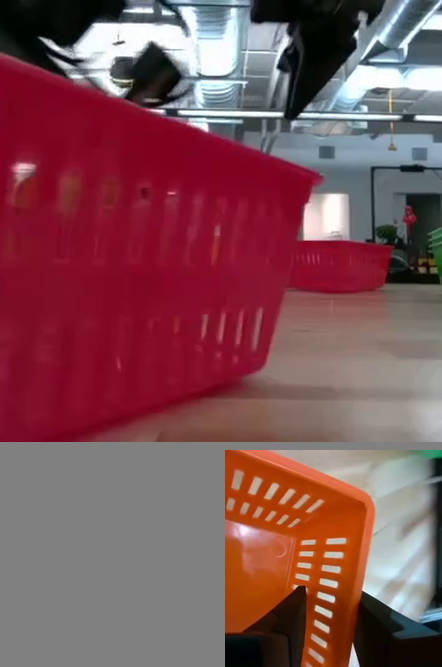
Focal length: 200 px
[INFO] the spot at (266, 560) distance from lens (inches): 5.6
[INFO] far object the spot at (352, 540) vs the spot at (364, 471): spot at (364, 471)
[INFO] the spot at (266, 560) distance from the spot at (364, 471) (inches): 6.7
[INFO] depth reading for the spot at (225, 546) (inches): 4.9
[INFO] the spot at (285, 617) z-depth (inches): 2.6
